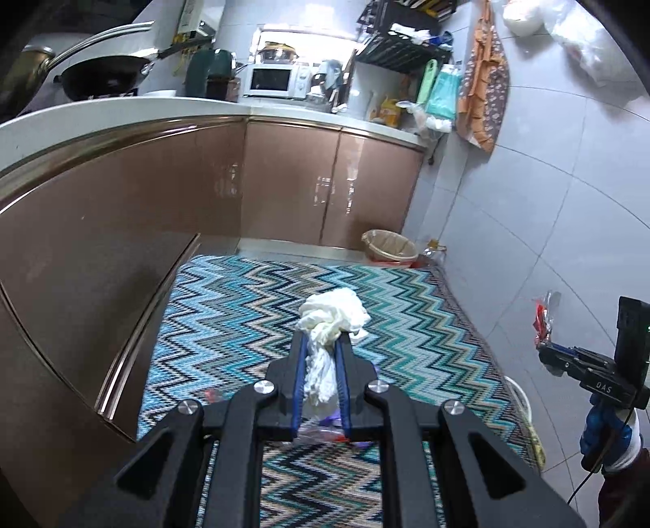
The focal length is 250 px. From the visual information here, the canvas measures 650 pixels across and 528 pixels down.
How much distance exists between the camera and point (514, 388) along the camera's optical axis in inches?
22.29

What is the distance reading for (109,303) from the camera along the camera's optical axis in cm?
28.5

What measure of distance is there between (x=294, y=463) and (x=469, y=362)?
0.342 metres

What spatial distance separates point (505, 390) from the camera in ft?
1.059

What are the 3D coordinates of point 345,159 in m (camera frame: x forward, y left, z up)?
(1.136, -0.118, 0.556)

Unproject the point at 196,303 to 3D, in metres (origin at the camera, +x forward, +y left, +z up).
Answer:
(0.388, 0.215, -0.053)

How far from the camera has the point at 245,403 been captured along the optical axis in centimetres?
6.6

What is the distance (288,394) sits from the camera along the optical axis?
7.2 centimetres

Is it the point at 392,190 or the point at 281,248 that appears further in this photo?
the point at 281,248

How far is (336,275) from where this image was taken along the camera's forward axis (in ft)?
1.714

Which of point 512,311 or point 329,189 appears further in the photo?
point 329,189

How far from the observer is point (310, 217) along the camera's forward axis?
1.308 meters

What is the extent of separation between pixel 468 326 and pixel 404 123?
134.8 centimetres

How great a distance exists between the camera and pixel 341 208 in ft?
4.233

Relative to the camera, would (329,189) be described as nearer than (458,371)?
No

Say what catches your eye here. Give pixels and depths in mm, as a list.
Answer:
- crumpled white tissue wad (331,319): 117 mm

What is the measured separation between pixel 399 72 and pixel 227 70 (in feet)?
3.735

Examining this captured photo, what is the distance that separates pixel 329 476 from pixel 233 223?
1.125 metres
